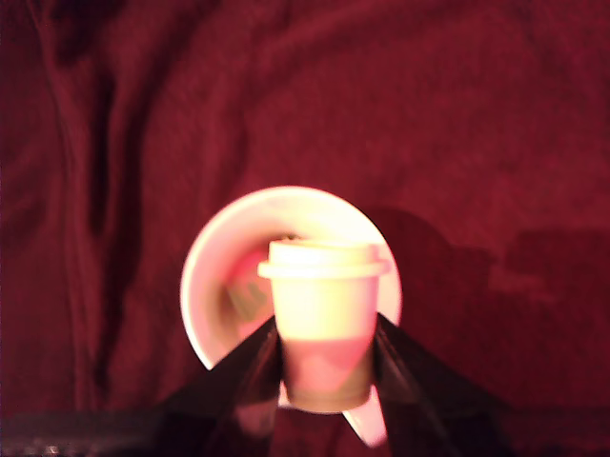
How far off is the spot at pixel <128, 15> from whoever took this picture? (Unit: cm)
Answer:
Roughly 26.6 centimetres
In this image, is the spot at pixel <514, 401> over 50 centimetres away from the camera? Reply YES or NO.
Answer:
NO
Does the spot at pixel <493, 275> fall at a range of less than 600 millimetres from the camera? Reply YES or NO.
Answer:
YES
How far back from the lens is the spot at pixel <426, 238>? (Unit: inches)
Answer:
Roughly 10.0 inches
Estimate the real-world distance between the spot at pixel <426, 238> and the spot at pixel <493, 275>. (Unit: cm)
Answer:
Roughly 4.4 centimetres
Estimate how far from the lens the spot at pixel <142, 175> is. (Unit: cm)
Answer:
Roughly 24.6 centimetres
